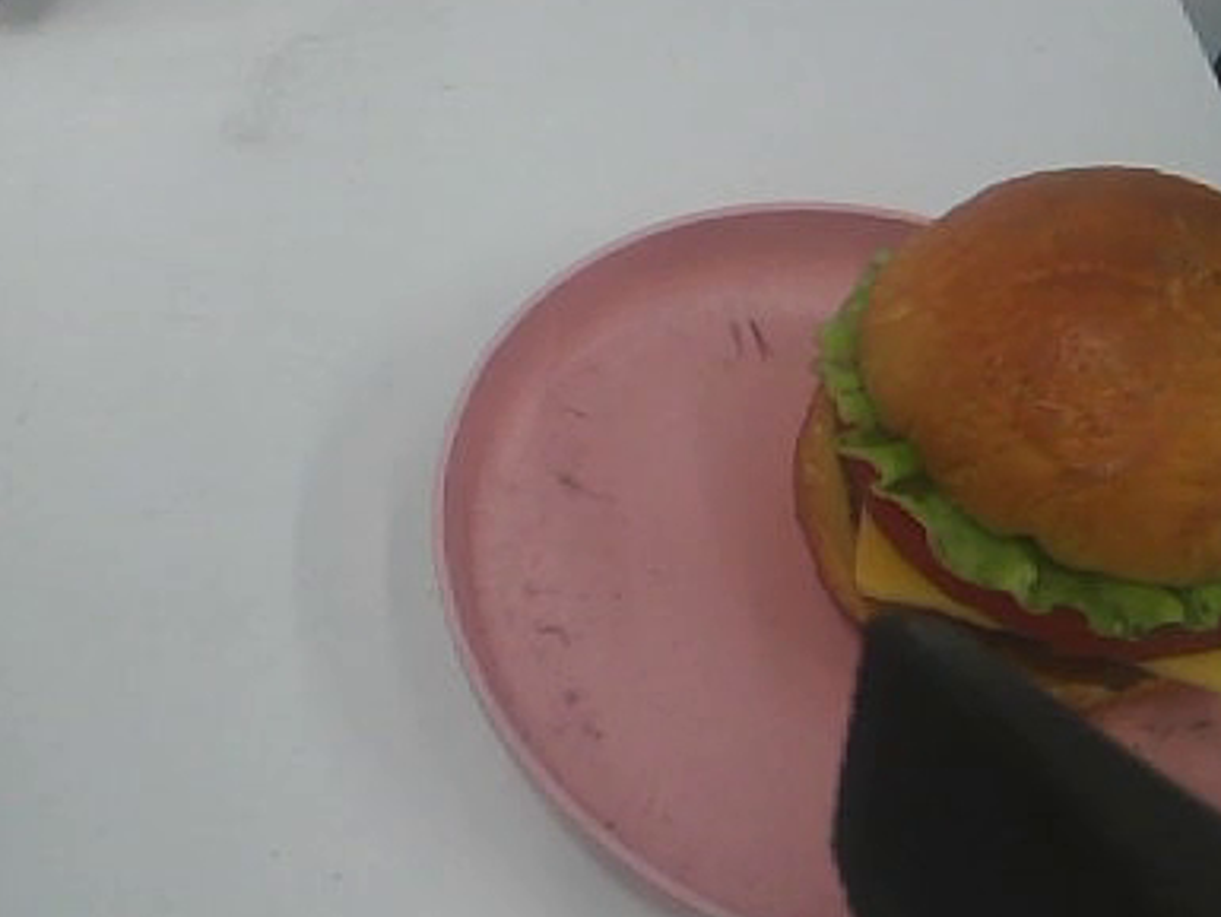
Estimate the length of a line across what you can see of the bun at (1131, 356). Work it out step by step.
Actual size ≈ 7.9 cm
Edges: (1039, 540), (1214, 191)
Size in pixels = sqrt((1214 - 1039)^2 + (540 - 191)^2) = 390 px
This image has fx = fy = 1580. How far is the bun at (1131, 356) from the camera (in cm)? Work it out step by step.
Depth = focal length * actual size / size in pixels = 1580 * 7.9 / 390 = 32.0 cm
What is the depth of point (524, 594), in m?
0.391
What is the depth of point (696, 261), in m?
0.438
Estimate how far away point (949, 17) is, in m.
0.541
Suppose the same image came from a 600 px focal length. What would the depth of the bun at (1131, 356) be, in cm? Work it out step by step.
Depth = focal length * actual size / size in pixels = 600 * 7.9 / 390 = 12.2 cm
